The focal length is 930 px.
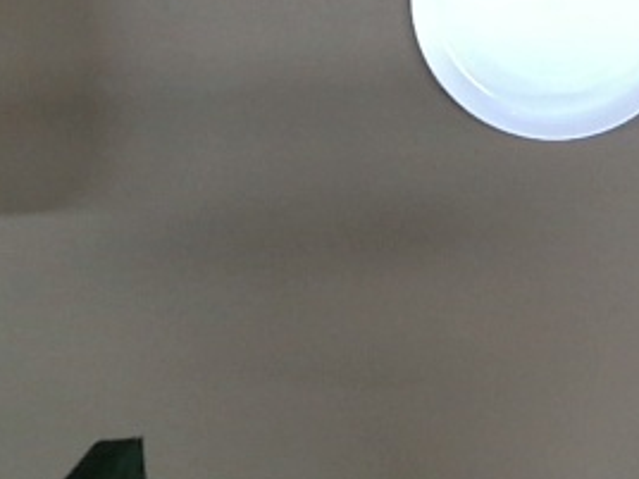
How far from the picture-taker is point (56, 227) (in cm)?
71.1

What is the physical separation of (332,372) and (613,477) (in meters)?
0.216

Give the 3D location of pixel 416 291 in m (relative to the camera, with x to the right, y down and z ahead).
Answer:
(0.069, 0.036, 0.658)

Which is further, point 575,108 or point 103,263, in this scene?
point 103,263

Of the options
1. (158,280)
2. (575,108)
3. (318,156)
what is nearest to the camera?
(575,108)

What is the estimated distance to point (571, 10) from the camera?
56.9 cm

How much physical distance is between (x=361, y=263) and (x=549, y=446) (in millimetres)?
190

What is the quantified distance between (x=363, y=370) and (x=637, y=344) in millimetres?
196

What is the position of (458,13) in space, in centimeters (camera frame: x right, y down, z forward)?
(9.0, -14.8, 58.7)

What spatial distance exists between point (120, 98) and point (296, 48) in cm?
13.2

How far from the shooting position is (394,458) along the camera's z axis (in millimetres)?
701

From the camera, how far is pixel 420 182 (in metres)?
0.633

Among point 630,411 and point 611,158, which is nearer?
point 611,158

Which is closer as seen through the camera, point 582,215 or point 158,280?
point 582,215

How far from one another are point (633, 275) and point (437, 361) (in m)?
0.152

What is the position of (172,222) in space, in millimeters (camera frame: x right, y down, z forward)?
(-101, -14, 687)

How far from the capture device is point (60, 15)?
66.0 centimetres

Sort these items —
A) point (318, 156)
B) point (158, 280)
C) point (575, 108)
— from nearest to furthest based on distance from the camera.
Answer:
point (575, 108) → point (318, 156) → point (158, 280)

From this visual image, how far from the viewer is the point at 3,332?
0.748 meters

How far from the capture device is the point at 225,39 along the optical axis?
63.6 cm

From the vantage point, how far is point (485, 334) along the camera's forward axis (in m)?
0.655

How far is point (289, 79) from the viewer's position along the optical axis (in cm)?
63.3

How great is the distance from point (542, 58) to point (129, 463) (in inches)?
19.03
